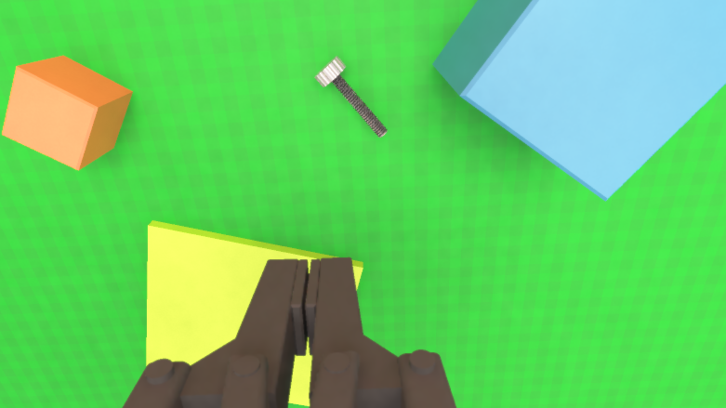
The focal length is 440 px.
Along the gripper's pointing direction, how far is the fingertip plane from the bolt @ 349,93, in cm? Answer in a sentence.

Looking down the gripper's axis, the fingertips are behind the bolt @ 349,93 by 7.6 cm.

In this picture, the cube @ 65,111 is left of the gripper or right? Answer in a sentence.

Horizontally, the cube @ 65,111 is offset from the gripper to the left.

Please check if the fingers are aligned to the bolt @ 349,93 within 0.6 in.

No.

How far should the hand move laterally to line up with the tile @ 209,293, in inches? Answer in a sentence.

For the fingers to line up with the tile @ 209,293, the hand should shift 2.3 in left.

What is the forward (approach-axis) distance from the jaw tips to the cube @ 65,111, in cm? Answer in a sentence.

Along the tool axis, the cube @ 65,111 sits beyond the tool tip by 6.1 cm.

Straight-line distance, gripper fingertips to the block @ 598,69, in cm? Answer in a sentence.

The separation between the fingertips and the block @ 598,69 measures 9.5 cm.

